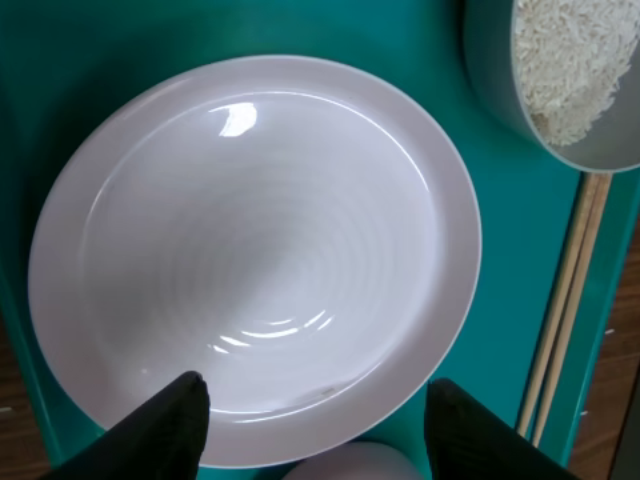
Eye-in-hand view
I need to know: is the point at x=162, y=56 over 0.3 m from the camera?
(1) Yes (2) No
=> (2) No
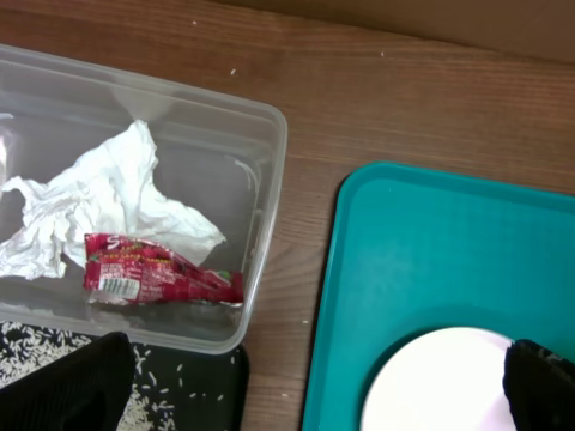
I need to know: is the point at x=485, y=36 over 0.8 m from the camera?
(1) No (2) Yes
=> (1) No
